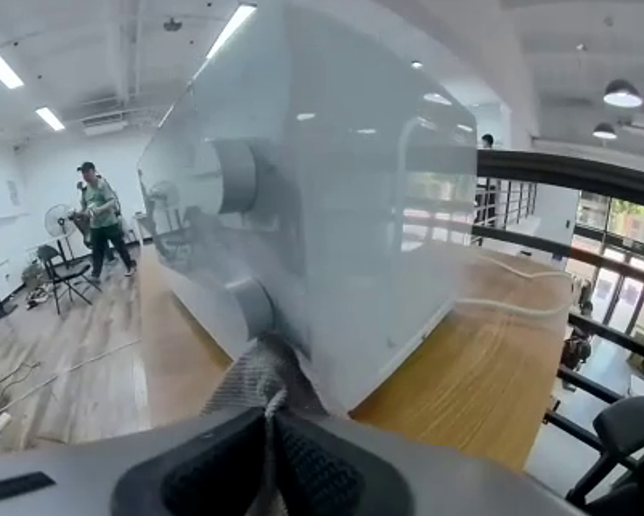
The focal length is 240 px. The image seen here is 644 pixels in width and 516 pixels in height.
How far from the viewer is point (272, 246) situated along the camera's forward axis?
0.402 ft

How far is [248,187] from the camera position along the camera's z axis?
4.60 inches

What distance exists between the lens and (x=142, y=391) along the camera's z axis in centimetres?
99.7

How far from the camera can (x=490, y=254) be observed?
0.597 metres

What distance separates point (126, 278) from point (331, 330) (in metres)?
3.778

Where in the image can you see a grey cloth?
[254,375]

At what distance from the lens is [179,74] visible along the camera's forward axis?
3449 millimetres

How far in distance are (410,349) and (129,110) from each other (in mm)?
6009

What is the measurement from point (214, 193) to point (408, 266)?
0.450 ft

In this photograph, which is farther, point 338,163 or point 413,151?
point 413,151

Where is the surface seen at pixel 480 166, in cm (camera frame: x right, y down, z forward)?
(48.6, -28.2, 68.6)

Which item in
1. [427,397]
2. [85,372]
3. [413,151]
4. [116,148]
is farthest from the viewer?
[116,148]

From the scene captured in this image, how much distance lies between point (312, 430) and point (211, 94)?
0.617 feet

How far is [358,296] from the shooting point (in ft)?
0.461

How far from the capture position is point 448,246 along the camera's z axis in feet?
0.800

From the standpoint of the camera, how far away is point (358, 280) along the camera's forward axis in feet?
0.455

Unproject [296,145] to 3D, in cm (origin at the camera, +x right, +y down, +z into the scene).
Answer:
(-1.1, -5.2, 10.8)

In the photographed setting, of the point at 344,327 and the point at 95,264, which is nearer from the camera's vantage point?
the point at 344,327
